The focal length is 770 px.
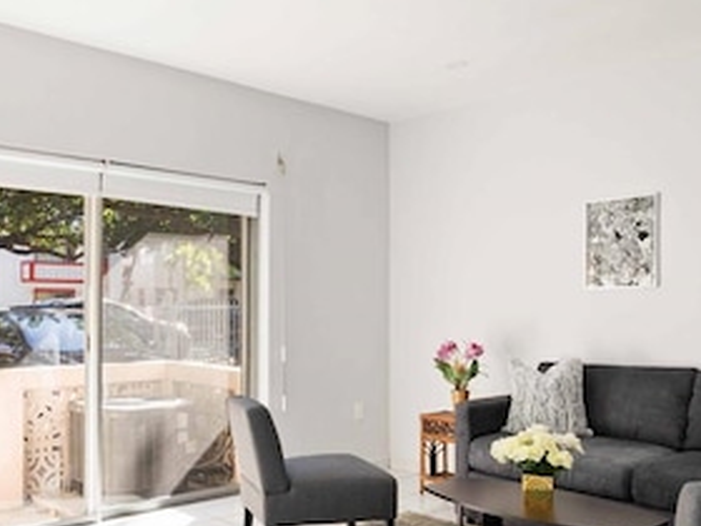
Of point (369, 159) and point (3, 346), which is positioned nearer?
point (3, 346)

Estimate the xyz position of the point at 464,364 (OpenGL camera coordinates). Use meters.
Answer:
(0.75, -0.71, -5.50)

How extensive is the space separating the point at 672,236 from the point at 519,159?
3.82 ft

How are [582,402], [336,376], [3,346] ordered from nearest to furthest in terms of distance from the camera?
[3,346]
[582,402]
[336,376]

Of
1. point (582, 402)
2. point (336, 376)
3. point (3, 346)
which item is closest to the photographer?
point (3, 346)

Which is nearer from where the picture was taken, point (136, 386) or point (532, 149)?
point (136, 386)

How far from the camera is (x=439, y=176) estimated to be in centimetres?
617

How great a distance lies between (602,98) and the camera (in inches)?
212

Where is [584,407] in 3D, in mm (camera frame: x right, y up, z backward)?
(1388, -896, -4975)

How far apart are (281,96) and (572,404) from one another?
2.83m

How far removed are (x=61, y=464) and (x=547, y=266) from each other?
3.45 meters

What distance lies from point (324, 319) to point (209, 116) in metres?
1.71

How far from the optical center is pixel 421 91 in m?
5.63

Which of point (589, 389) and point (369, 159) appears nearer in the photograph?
point (589, 389)

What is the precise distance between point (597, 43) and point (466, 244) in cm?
166

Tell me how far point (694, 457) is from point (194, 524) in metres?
2.72

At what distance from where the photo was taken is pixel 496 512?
3.29 meters

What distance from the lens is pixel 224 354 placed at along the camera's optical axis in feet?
17.3

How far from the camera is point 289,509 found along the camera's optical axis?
3.52 meters

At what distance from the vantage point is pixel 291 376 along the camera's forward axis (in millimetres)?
5525

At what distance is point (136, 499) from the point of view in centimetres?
461

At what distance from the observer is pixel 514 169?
5756 mm

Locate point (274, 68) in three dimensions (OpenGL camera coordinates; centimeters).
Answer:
(-51, 122, -501)
